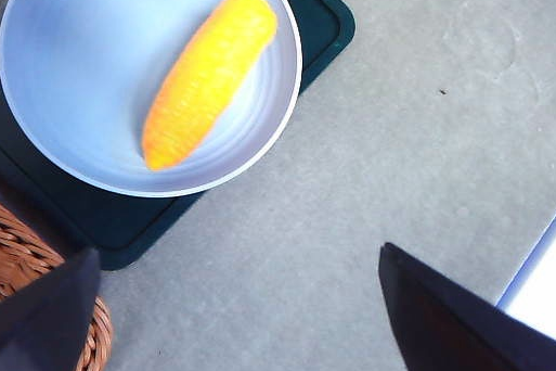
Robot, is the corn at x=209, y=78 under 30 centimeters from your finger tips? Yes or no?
Yes
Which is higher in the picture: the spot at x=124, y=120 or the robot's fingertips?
The spot at x=124, y=120
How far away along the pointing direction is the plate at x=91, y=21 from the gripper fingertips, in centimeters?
26.3 centimeters
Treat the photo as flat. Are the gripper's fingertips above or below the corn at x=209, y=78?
Below
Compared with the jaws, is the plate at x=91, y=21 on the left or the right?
Left
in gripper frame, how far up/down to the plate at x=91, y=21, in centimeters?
2.7 centimeters up
